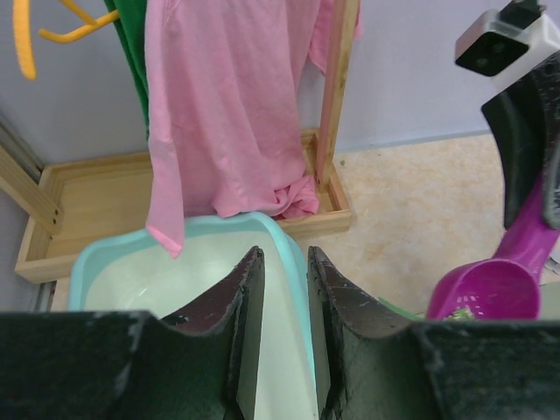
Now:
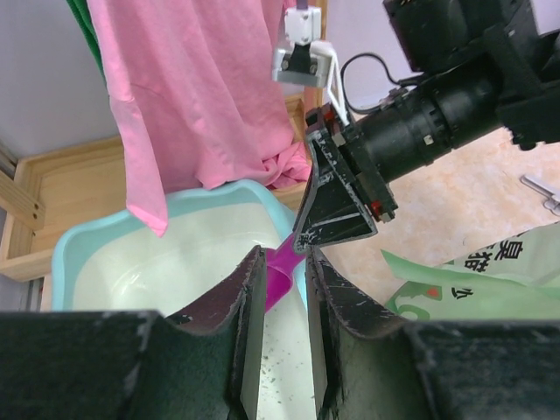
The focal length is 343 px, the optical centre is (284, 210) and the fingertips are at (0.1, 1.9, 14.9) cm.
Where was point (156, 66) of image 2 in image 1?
[194, 111]
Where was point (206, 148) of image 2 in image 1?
[226, 182]
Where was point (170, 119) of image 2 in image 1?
[197, 154]
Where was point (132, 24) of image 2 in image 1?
[179, 79]
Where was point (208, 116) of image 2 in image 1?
[232, 154]
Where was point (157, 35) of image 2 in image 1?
[199, 87]
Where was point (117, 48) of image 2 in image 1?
[165, 99]
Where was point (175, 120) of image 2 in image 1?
[202, 155]
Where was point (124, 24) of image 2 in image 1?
[172, 77]
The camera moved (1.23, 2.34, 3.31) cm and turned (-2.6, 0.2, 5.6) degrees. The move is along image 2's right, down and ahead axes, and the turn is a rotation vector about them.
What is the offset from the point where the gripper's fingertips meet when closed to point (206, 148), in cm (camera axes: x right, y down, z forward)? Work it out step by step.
In image 1: (226, 182)
Lens distortion: small
Without the rotation = (226, 182) rotated by (2.6, -0.2, -5.6) degrees = (221, 172)
Parallax in y = 172 - 148 = 24 px
Pixels from centre = 172 - 210 = -38 px
Depth = (focal length * move down - pixels from centre * move ahead) / parallax = (343 * 2.34 - (-38) * 3.31) / 24 = (802.62 - (-125.78)) / 24 = 928.4 / 24 = 38.7 cm
Right of the camera = (x - centre x) * depth / focal length = (206 - 284) * 38.7 / 343 = -8.8 cm
Down from the camera = (y - centre y) * depth / focal length = (148 - 210) * 38.7 / 343 = -7.0 cm
From the fingertips = (right, down, depth) - fingertips = (-8.8, -7.0, 38.7) - (0.1, 1.9, 14.9) = (-8.9, -8.9, 23.8) cm
Would closing now pinch that exact spot? no
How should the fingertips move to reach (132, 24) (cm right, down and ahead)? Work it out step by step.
In image 1: (179, 79)
Lens distortion: small
Without the rotation = (179, 79) rotated by (2.6, -0.2, -5.6) degrees = (162, 72)
Parallax in y = 72 - 24 = 48 px
Pixels from centre = 72 - 210 = -138 px
Depth = (focal length * move down - pixels from centre * move ahead) / parallax = (343 * 2.34 - (-138) * 3.31) / 48 = (802.62 - (-456.78)) / 48 = 1259.4 / 48 = 26.2 cm
Right of the camera ~ -11.8 cm
Down from the camera ~ -14.4 cm
From the fingertips = (right, down, depth) - fingertips = (-11.8, -14.4, 26.2) - (0.1, 1.9, 14.9) = (-11.9, -16.3, 11.3) cm
Would closing now pinch that exact spot? no
